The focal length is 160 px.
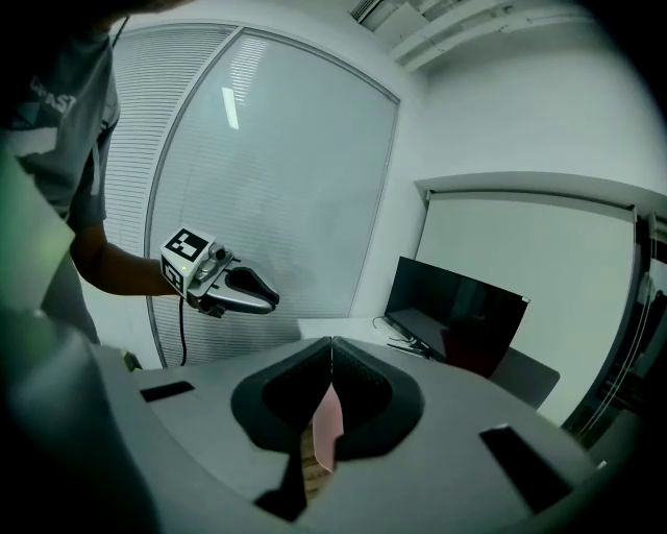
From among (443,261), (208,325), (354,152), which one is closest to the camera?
(208,325)

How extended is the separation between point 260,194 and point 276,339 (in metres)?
0.79

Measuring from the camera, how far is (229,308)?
8.42 inches

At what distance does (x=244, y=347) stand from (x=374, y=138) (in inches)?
58.02

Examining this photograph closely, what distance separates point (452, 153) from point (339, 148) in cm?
73.5

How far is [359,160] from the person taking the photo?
806 mm

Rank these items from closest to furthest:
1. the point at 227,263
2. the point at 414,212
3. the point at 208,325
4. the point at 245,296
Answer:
the point at 245,296, the point at 227,263, the point at 208,325, the point at 414,212

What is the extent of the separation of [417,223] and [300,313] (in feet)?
3.42

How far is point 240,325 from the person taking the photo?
0.74 metres

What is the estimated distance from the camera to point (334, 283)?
0.92 metres

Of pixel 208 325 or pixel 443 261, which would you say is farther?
pixel 443 261

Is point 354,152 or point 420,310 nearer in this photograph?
point 420,310

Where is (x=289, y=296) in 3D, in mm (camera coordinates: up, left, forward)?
(-176, 242, 820)

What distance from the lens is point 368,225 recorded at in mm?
931

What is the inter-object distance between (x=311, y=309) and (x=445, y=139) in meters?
1.45

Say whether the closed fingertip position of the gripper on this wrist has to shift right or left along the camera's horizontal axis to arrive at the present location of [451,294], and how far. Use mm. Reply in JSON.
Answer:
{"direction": "right", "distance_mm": 496}

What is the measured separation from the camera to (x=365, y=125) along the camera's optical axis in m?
0.77

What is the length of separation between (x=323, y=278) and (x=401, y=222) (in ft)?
2.19

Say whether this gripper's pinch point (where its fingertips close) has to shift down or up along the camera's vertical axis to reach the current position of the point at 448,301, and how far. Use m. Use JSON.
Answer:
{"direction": "down", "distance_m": 0.108}

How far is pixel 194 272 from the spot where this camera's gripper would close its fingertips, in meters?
0.22

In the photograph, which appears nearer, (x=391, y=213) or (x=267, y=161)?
(x=267, y=161)

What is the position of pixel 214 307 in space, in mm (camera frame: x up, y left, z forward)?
(-69, 190, 210)

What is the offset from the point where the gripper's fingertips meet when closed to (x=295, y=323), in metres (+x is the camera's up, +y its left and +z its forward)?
(-0.297, 0.220, 0.767)

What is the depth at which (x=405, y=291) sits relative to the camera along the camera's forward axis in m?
0.79

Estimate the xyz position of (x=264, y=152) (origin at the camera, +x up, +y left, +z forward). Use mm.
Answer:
(512, 323, 603)

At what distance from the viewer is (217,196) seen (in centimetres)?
56.8

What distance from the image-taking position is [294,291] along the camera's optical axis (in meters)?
0.83
